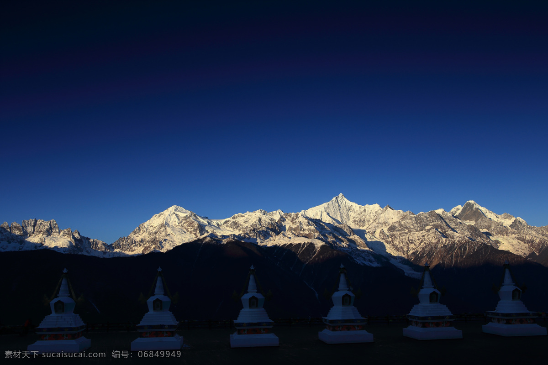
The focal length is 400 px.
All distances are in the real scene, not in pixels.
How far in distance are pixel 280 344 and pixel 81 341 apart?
57.2 ft

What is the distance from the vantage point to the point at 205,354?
3219 centimetres

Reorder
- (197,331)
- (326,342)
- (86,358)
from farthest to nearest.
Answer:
(197,331) > (326,342) > (86,358)

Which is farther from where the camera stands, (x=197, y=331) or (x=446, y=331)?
(x=197, y=331)

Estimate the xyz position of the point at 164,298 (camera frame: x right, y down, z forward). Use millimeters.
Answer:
(-9899, 10478, 36344)

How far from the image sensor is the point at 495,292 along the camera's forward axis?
44094mm

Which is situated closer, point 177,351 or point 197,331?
point 177,351

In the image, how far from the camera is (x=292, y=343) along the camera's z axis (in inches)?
1465

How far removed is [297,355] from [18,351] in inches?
906

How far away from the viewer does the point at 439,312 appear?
39.2 meters

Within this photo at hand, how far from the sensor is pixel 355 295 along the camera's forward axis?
38906 millimetres

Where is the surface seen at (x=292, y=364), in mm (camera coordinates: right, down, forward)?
(1324, 12711, 28047)

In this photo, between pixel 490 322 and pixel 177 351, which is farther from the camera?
pixel 490 322

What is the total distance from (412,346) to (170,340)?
20.9 metres

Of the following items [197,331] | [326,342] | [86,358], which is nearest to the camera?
[86,358]

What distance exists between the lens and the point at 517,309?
40906 mm

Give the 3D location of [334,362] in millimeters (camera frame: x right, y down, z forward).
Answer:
(4237, 12742, 28328)

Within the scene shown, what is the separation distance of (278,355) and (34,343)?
22.2m

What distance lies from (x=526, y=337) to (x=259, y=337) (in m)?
26.2

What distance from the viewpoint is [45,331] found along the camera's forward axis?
34.1 metres

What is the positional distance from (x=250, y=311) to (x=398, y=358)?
13.5m

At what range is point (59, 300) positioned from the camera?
35344 millimetres

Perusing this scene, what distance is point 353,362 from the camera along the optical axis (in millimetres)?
28453
